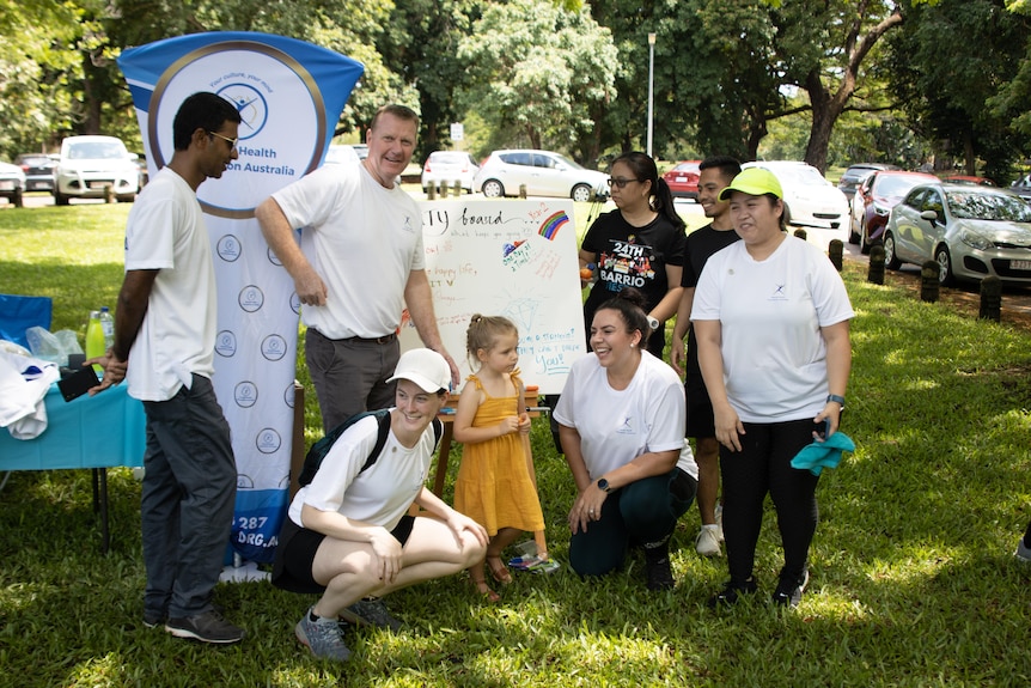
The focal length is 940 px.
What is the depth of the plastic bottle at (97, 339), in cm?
467.6
